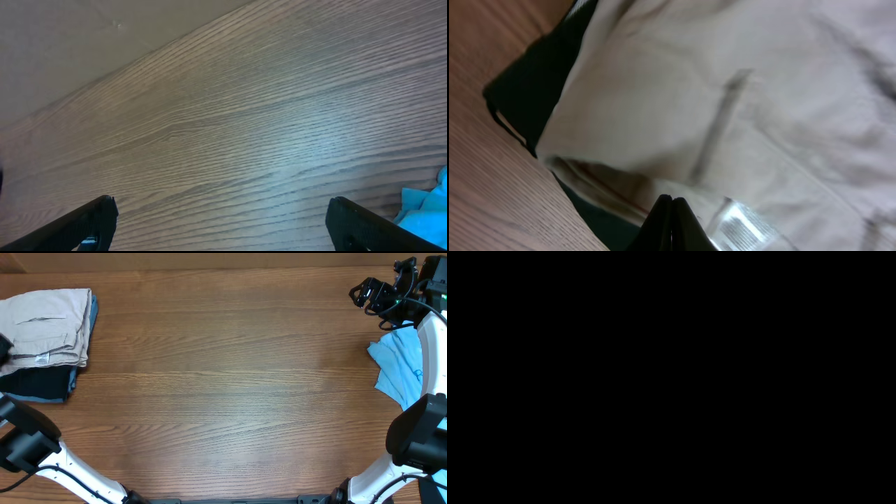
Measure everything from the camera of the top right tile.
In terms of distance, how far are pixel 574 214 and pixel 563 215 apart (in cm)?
1.1

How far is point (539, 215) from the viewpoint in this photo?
0.761 ft

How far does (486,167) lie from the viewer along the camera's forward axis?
21.8 cm

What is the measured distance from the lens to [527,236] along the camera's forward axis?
232 mm

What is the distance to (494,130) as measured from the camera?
0.700ft

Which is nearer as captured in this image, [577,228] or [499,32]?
[499,32]

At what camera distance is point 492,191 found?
0.221m

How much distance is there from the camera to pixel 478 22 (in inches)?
7.85

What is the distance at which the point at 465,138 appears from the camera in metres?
0.211

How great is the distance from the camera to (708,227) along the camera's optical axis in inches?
9.21

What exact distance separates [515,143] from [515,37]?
0.099m

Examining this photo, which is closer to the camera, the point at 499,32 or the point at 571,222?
the point at 499,32

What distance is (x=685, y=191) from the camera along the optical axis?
0.738 ft

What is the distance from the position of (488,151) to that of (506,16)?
126mm

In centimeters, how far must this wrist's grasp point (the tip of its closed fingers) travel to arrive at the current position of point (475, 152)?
22.3

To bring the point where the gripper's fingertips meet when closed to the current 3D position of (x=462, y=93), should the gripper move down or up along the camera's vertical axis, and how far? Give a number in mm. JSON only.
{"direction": "up", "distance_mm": 64}

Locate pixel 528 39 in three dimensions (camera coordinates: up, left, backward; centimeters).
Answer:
(7.8, 13.0, -20.1)

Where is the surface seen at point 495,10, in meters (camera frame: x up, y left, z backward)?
(0.103, 0.159, -0.200)

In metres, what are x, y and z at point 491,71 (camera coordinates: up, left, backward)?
(0.050, 0.165, -0.203)

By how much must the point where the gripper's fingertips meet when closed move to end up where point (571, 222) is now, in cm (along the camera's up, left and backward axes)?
(-6.9, 10.8, -14.3)

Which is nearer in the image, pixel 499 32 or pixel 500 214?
pixel 499 32

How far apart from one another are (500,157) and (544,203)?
0.062 metres

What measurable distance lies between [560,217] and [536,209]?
0.079ft
